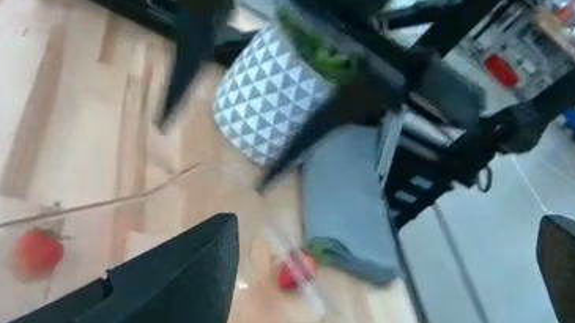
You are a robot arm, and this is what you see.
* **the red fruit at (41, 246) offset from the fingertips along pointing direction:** 171 millimeters
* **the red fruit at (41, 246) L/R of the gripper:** Left
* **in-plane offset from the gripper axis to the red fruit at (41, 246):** 195 millimeters to the left, 106 millimeters down
